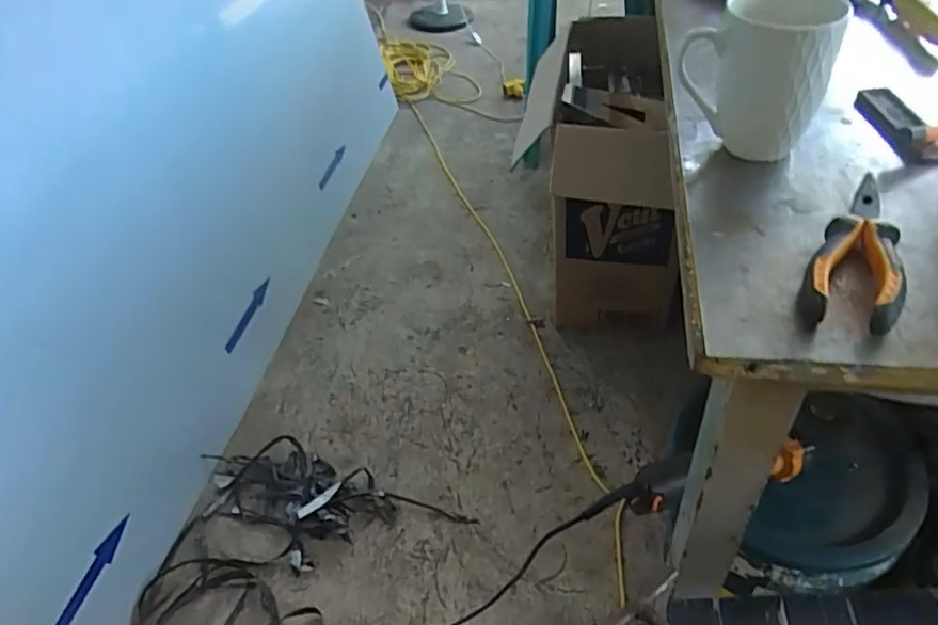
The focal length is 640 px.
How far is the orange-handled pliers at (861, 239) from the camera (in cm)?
40.0
